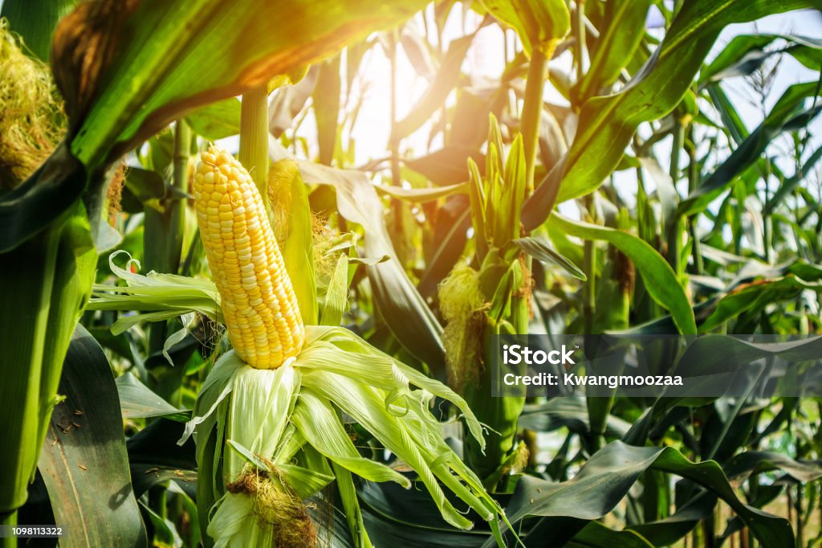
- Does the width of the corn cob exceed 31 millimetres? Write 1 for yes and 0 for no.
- 1
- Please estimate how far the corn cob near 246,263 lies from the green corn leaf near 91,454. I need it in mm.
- around 176 millimetres
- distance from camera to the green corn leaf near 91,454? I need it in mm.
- around 574 millimetres
